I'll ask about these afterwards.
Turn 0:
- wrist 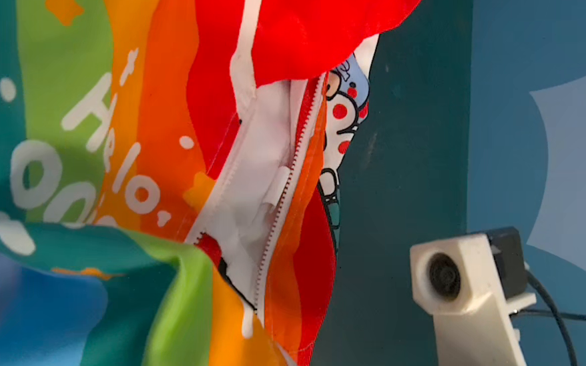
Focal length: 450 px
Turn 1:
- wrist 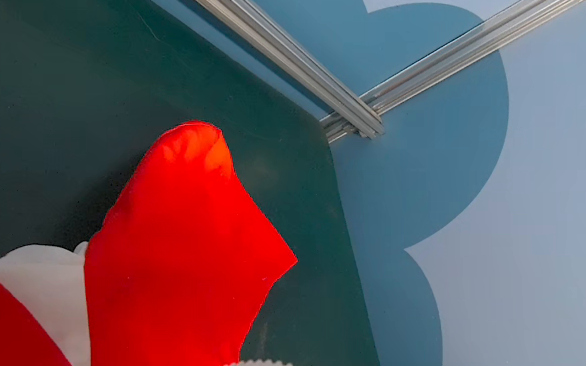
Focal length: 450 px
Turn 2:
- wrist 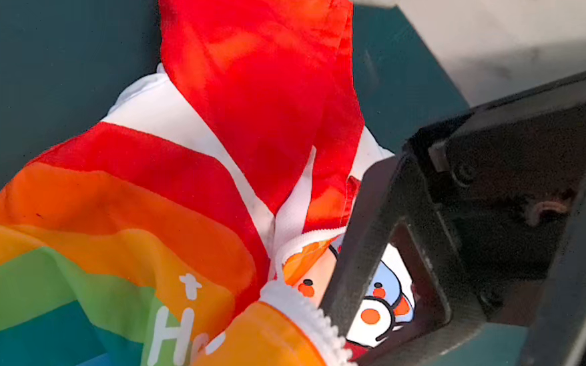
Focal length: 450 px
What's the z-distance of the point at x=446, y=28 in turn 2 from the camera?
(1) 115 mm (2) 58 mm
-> 1
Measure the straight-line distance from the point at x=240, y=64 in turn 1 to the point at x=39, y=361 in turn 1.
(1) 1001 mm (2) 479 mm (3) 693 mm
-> 2
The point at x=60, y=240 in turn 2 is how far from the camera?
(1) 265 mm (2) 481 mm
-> 1
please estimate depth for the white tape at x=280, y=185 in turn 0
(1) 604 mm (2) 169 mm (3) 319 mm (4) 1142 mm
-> 3
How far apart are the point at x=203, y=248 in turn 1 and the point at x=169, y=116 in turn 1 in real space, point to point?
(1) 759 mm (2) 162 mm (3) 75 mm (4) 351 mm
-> 2
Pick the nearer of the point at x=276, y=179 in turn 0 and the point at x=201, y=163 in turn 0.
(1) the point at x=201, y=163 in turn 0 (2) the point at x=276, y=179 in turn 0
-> 1
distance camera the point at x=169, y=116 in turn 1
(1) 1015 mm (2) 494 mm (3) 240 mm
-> 2
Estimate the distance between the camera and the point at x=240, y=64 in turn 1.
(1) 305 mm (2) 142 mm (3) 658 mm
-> 3
